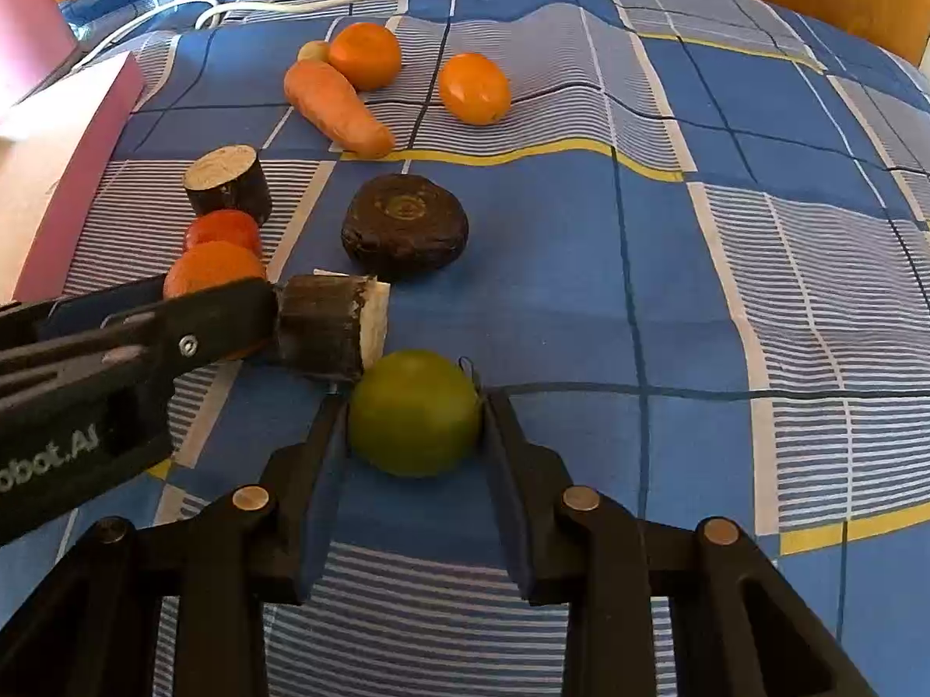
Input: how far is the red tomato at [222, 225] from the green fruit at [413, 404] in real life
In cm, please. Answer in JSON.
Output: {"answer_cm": 10.3}
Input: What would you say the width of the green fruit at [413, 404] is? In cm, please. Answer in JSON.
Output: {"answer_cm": 3.1}
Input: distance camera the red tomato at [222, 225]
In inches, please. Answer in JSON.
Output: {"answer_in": 6.5}
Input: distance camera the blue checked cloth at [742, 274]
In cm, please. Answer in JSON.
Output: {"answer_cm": 14.9}
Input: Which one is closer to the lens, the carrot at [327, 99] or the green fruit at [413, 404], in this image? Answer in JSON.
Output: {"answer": "green fruit"}
